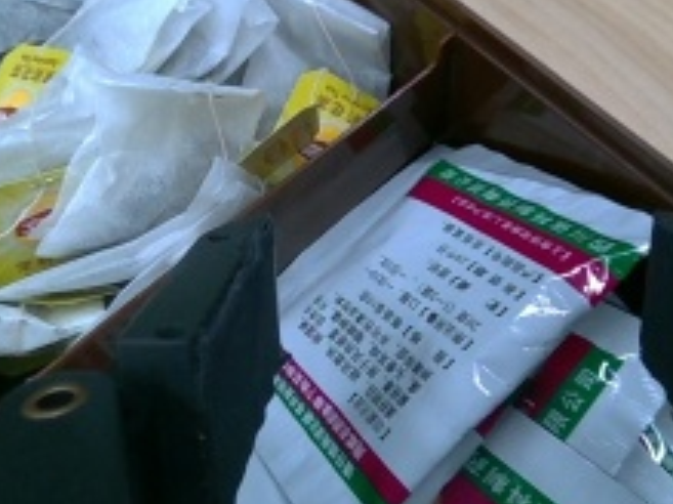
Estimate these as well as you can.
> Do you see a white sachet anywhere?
yes
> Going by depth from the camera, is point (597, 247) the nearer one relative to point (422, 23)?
yes
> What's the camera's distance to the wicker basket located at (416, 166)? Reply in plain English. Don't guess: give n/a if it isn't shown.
n/a
